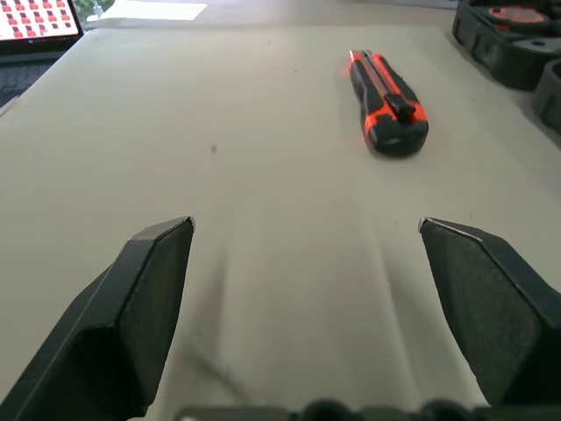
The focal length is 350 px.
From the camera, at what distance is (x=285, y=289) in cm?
12.6

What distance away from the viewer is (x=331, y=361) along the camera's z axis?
0.107 meters

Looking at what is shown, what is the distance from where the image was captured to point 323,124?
20.6 centimetres

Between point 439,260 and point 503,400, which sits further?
point 439,260

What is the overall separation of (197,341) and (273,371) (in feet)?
0.087

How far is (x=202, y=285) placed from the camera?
0.416ft

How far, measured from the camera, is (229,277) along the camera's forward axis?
0.425 feet

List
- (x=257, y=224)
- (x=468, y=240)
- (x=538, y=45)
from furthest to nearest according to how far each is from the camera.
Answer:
(x=538, y=45), (x=257, y=224), (x=468, y=240)

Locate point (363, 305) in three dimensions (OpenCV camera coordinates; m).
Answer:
(0.029, 0.033, 0.121)

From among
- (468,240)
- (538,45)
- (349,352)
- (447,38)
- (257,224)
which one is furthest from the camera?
(447,38)

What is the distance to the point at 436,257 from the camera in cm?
9.6

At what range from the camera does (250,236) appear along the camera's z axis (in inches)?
5.63

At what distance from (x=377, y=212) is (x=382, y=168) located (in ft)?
0.109

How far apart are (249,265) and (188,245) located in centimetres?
3.6

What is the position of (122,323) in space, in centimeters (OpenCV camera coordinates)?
(-2.7, 1.9, 5.9)

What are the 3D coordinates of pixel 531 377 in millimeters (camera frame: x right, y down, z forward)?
(44, 29, 61)

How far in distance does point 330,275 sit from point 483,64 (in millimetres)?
236

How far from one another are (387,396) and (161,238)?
0.254 ft

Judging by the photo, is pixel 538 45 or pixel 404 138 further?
pixel 538 45

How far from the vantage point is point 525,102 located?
22.7 centimetres

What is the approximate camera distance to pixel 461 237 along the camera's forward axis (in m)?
0.082

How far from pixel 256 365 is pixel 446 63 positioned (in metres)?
0.268

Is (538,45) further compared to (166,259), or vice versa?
(538,45)
